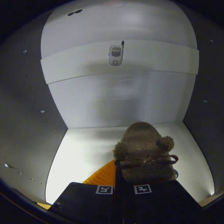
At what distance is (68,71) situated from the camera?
177 mm

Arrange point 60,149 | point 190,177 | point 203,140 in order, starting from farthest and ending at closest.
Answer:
point 60,149 > point 203,140 > point 190,177

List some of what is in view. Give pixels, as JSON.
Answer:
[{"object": "shoe cabinet", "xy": [15, 124]}, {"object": "fuzzy brown slipper", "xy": [144, 149]}]

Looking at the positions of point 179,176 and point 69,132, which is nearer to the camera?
point 179,176

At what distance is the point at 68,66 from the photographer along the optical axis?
0.172 metres

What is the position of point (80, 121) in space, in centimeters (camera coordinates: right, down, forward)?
(-8.2, 2.6, 25.5)

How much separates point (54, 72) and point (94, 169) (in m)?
0.234

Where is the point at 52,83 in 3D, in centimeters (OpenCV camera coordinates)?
(-13.3, -7.3, 19.3)

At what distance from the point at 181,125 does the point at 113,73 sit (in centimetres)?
22.8

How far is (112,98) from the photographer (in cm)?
21.3

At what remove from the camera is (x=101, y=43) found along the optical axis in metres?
0.143

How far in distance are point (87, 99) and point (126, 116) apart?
0.329 ft

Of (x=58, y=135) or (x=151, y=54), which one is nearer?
(x=151, y=54)

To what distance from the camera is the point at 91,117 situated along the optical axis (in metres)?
0.245

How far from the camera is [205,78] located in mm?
129

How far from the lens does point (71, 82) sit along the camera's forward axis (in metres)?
0.193

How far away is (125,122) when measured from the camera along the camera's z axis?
0.250m

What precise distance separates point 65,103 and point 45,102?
0.168ft
